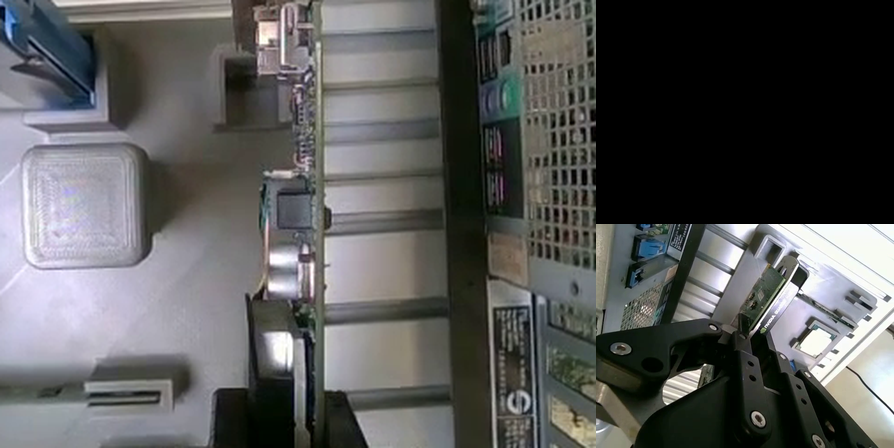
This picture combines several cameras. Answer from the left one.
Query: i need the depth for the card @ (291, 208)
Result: about 16.4 cm
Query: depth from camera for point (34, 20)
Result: about 17.8 cm
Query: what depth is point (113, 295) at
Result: about 29.5 cm
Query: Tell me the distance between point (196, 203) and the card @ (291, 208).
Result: about 13.9 cm
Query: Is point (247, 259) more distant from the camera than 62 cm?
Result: no
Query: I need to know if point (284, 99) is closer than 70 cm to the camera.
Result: yes
